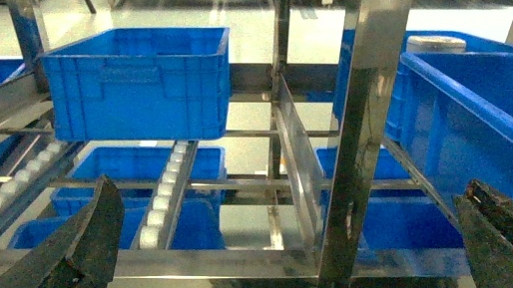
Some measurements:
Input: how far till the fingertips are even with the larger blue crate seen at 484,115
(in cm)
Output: 29.7 cm
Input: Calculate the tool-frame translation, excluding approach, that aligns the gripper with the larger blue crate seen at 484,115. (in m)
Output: Right by 0.242 m, then down by 0.157 m
